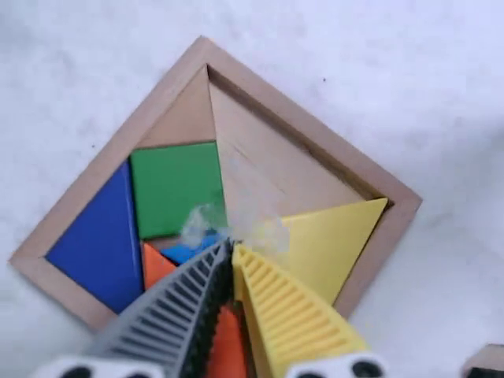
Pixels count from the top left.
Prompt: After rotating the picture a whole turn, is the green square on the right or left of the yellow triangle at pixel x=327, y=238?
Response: left

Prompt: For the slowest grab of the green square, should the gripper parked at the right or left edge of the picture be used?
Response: right

